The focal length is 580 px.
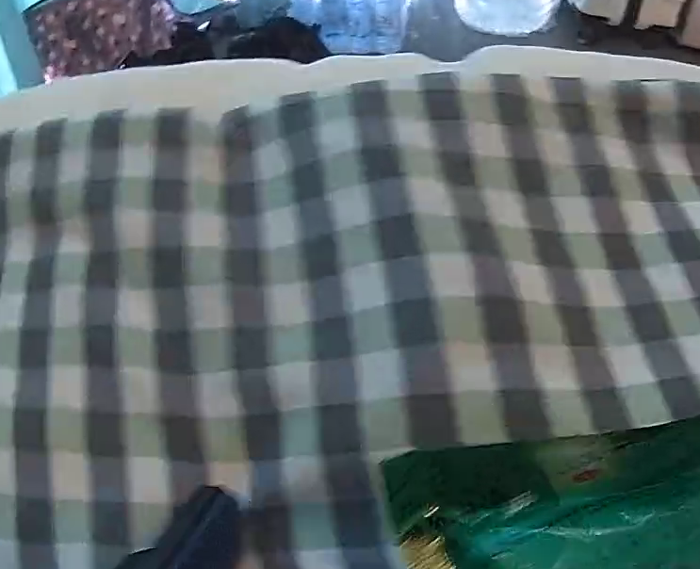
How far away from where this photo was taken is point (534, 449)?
9.3 centimetres

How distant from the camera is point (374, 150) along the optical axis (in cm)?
14.0

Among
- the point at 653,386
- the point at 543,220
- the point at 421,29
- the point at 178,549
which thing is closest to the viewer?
the point at 178,549

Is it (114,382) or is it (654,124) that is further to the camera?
(654,124)

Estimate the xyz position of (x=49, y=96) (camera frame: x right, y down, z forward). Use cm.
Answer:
(-10.6, -6.5, 17.5)

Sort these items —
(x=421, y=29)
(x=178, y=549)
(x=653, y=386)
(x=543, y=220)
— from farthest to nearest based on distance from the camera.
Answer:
(x=421, y=29), (x=543, y=220), (x=653, y=386), (x=178, y=549)

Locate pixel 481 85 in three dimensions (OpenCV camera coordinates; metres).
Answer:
(0.034, -0.055, 0.149)

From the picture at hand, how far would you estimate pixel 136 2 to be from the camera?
120.2 centimetres

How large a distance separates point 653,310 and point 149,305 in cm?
11.8

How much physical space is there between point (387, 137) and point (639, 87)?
77mm

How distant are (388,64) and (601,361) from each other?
0.109m

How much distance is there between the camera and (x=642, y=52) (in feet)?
4.156

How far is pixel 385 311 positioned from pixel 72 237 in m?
0.084

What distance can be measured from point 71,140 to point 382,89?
0.089 m

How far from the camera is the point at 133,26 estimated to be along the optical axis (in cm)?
120.2

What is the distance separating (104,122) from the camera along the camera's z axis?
5.95 inches

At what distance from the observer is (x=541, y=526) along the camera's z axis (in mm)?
85

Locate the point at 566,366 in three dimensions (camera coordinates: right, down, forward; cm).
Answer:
(4.5, 1.7, 11.5)

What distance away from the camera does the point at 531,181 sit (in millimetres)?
138

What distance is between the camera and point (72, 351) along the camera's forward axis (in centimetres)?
12.6

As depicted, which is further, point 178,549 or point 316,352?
point 316,352

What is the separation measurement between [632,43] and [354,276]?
149.2 centimetres

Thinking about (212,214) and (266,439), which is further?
(212,214)
